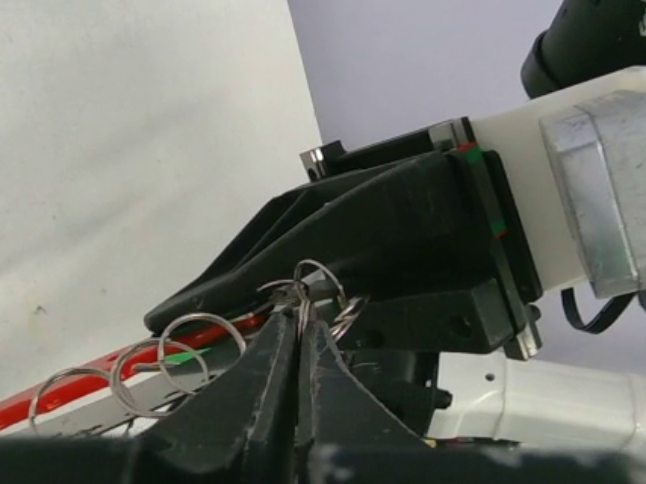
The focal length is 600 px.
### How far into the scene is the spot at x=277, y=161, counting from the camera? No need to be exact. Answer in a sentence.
The distance between the lens and the spot at x=277, y=161 is 56 centimeters.

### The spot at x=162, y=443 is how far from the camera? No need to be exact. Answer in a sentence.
The estimated depth of the spot at x=162, y=443 from the camera is 7 centimeters.

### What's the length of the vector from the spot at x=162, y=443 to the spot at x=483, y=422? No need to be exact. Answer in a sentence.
The spot at x=483, y=422 lies at a distance from the spot at x=162, y=443 of about 37 centimeters.

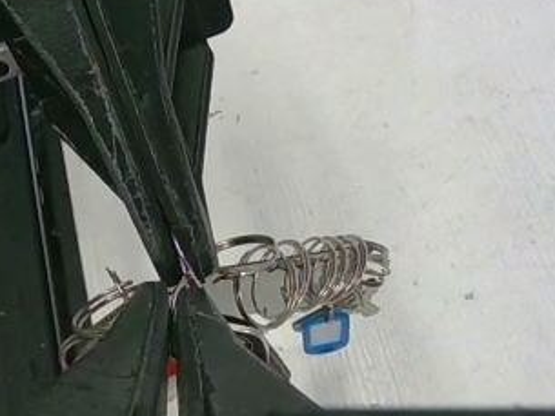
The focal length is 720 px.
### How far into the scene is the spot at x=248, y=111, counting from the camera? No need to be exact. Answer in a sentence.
The distance between the lens and the spot at x=248, y=111 is 49 centimeters.

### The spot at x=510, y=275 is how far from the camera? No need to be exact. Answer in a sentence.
The estimated depth of the spot at x=510, y=275 from the camera is 44 centimeters.

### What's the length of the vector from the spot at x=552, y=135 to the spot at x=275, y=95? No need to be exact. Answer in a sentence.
The spot at x=275, y=95 lies at a distance from the spot at x=552, y=135 of about 18 centimeters.

